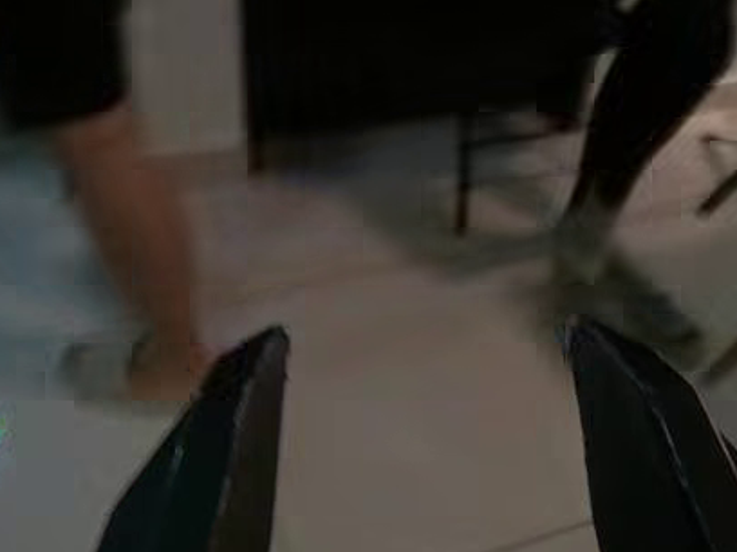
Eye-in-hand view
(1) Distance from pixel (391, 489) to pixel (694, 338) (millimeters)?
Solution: It comes to 543 millimeters.
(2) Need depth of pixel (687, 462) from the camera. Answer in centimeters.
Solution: Maybe 7.5 centimeters.
